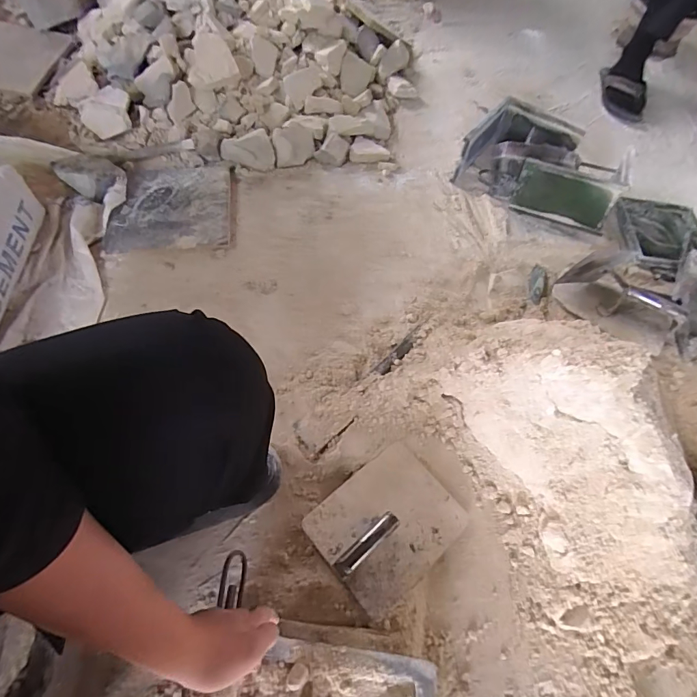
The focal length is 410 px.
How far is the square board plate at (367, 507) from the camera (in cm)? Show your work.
Endpoints: (337, 577), (442, 484)
Real size ≈ 20.0 cm
Size in the image = √((442 − 337)² + (577 − 484)²) = 140 px
Distance = focal length × real size / size in the image = 410 × 20.0 / 140 = 58.6 cm
